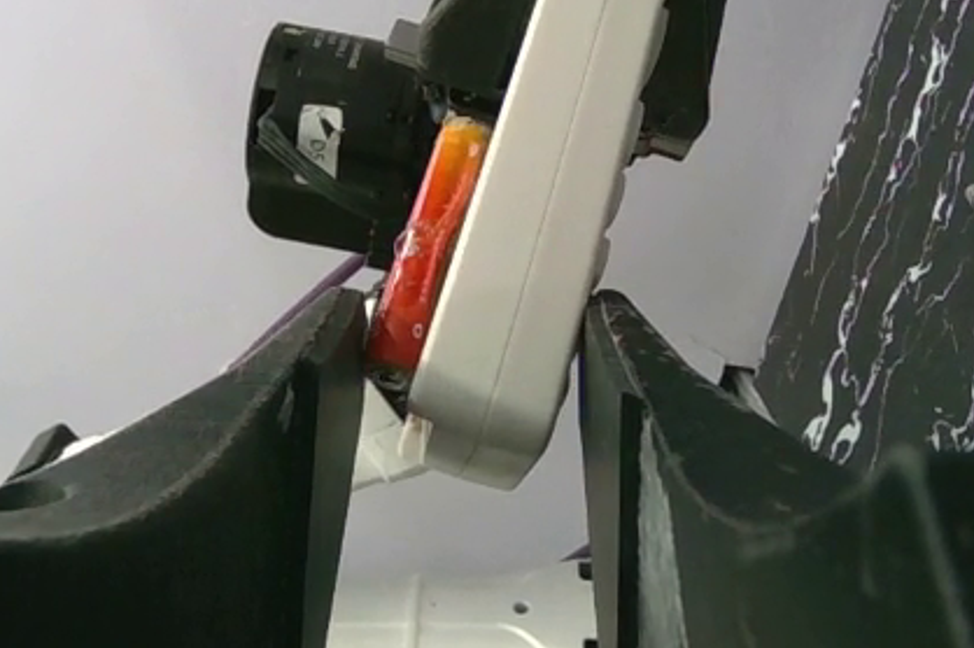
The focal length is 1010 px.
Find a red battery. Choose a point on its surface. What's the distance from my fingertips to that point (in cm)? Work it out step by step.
Where the fingertips would meet: at (468, 312), depth ≈ 14.9 cm
Red battery: at (429, 234), depth ≈ 14.5 cm
Forward = object depth - fingertip depth = 14.5 - 14.9 = -0.4 cm
Right of the fingertips ≈ -0.5 cm
Down from the fingertips ≈ -1.2 cm
Straight-line distance = √(forward² + right² + down²) = √((-0.4)² + (-0.5)² + (-1.2)²) = 1.4 cm
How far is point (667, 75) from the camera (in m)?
0.220
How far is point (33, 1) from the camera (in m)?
0.684
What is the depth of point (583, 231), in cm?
13.9
